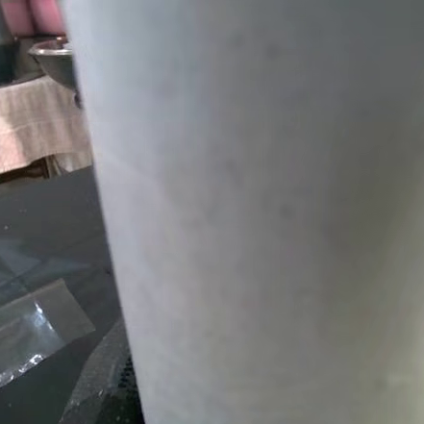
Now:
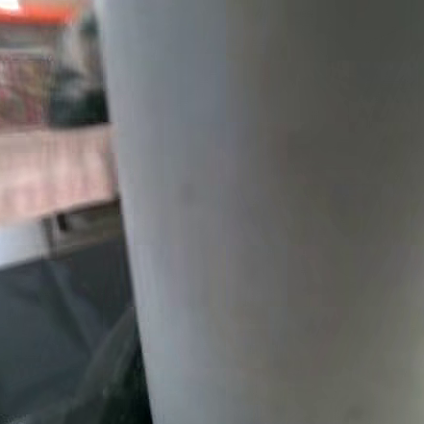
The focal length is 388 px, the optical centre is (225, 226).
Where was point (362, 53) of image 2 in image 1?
out of view
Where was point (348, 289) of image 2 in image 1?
out of view
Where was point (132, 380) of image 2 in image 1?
on the gripper
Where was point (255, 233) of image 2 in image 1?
out of view
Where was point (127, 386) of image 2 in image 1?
on the gripper
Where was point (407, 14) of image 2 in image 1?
out of view
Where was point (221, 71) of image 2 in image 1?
out of view
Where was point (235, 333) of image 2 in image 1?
out of view
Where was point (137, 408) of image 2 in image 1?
on the gripper
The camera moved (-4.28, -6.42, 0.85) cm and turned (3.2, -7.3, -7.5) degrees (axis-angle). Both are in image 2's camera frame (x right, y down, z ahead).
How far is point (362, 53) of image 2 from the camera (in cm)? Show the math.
In image 1: out of view, so can't triangulate
Estimated depth: about 3.6 cm
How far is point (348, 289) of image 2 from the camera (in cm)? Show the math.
In image 1: out of view, so can't triangulate
Estimated depth: about 4.6 cm
